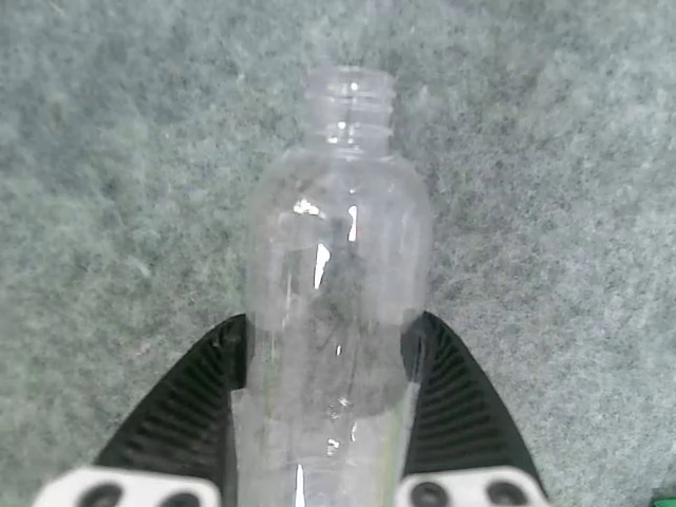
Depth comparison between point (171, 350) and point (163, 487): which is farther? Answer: point (171, 350)
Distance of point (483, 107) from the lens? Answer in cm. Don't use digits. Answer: fourteen centimetres
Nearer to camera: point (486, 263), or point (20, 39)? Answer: point (20, 39)
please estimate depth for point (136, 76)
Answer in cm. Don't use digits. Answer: twelve centimetres
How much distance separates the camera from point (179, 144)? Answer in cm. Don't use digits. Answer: thirteen centimetres
